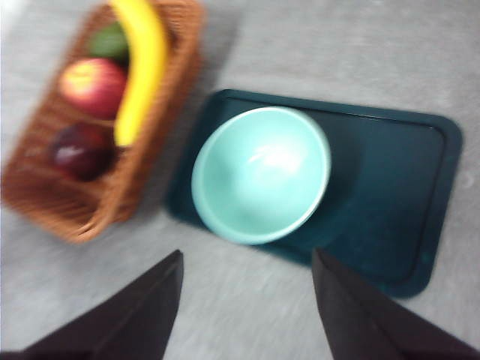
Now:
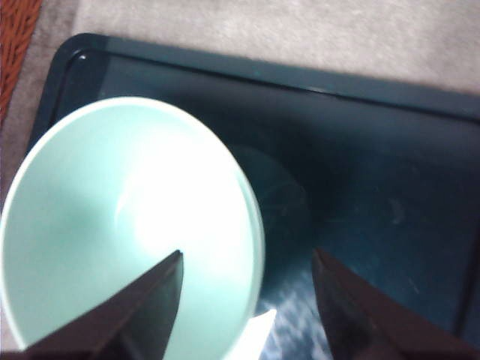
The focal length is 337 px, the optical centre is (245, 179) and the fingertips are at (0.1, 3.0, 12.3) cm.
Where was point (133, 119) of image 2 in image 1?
[264, 118]
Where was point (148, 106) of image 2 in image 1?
[274, 110]
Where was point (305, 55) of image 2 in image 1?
[345, 99]
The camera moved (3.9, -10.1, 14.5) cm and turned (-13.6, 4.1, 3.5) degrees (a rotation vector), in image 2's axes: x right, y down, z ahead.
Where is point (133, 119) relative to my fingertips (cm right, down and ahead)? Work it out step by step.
Match in image 1: (264, 118)
Lens distortion: small
With the camera's turn undone = (264, 118) rotated by (13.6, -4.1, -3.5) degrees = (234, 30)
Shift in x = 234 - 133 = 101 px
Pixels from centre = 234 - 245 = -11 px
Depth = (focal length * move right - pixels from centre * move ahead) / shift = (337 * 3.9 - (-11) * 14.5) / 101 = (1314.3 - (-159.5)) / 101 = 1473.8 / 101 = 14.6 cm
Right of the camera = (x - centre x) * depth / focal length = (133 - 245) * 14.6 / 337 = -4.9 cm
Down from the camera = (y - centre y) * depth / focal length = (119 - 179) * 14.6 / 337 = -2.6 cm
Offset = (right, down, depth) - fingertips = (-4.9, -2.6, 14.6) - (0.1, 3.0, 12.3) = (-5.0, -5.6, 2.3) cm
If I closed now, would that point be between the fingertips? no
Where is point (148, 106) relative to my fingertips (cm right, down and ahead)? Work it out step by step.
Match in image 1: (274, 110)
Lens distortion: small
With the camera's turn undone = (274, 110) rotated by (13.6, -4.1, -3.5) degrees = (244, 20)
Shift in x = 244 - 148 = 96 px
Pixels from centre = 244 - 245 = -1 px
Depth = (focal length * move right - pixels from centre * move ahead) / shift = (337 * 3.9 - (-1) * 14.5) / 96 = (1314.3 - (-14.5)) / 96 = 1328.8 / 96 = 13.8 cm
Right of the camera = (x - centre x) * depth / focal length = (148 - 245) * 13.8 / 337 = -4.0 cm
Down from the camera = (y - centre y) * depth / focal length = (106 - 179) * 13.8 / 337 = -3.0 cm
Offset = (right, down, depth) - fingertips = (-4.0, -3.0, 13.8) - (0.1, 3.0, 12.3) = (-4.1, -6.0, 1.5) cm
If I closed now, would that point be between the fingertips? no
